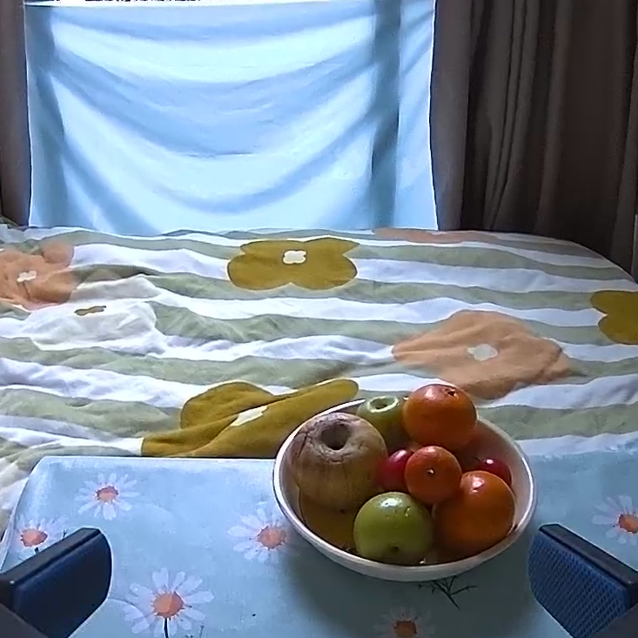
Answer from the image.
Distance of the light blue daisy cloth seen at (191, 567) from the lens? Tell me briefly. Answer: Roughly 45.1 centimetres.
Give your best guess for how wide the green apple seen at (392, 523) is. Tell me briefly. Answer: It measures about 5.4 centimetres.
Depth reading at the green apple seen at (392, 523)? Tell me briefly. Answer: About 42.1 centimetres from the camera.
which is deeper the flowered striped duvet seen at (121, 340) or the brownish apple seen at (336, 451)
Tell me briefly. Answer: The flowered striped duvet is farther.
